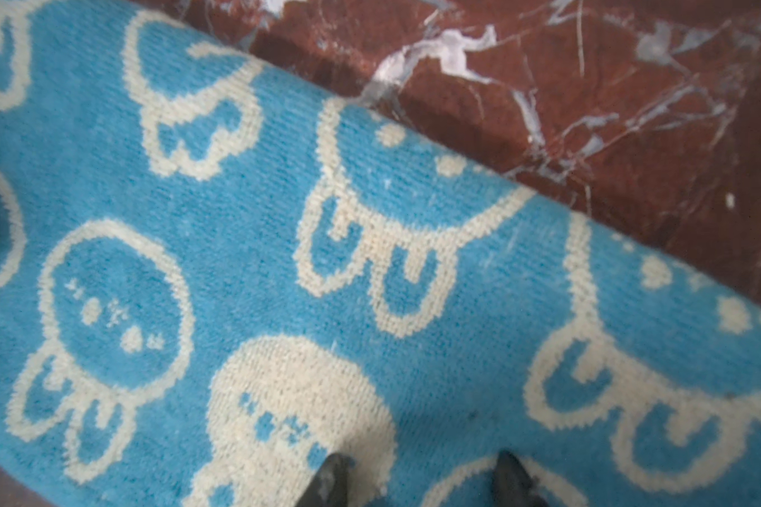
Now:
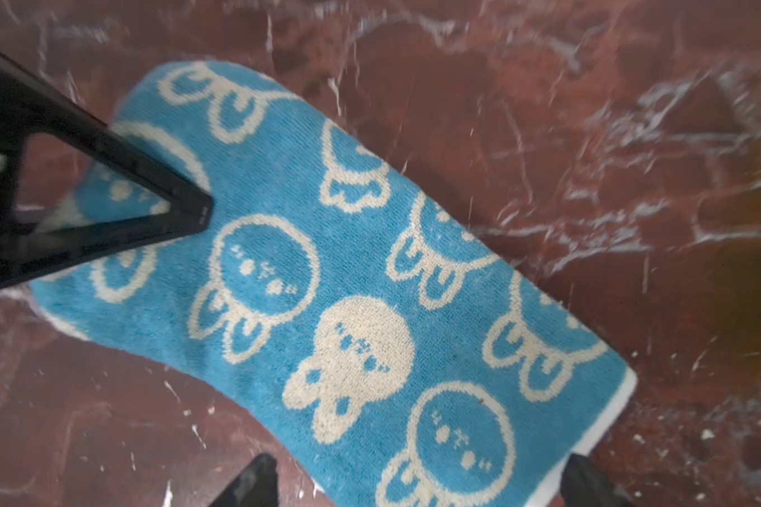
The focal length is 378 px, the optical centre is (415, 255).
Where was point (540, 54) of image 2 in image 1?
out of view
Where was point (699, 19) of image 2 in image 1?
out of view
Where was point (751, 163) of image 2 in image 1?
out of view
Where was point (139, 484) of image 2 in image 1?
hidden
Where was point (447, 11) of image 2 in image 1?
out of view
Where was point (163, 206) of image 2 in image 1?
moved
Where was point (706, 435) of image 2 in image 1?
out of view
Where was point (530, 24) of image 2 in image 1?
out of view
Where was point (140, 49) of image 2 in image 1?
out of view
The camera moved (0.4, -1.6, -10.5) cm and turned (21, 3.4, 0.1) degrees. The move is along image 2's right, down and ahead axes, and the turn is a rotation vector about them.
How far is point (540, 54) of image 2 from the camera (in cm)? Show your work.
In image 1: out of view, so can't triangulate
Depth: about 24.0 cm
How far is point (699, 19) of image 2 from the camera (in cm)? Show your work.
In image 1: out of view, so can't triangulate
Depth: about 23.1 cm
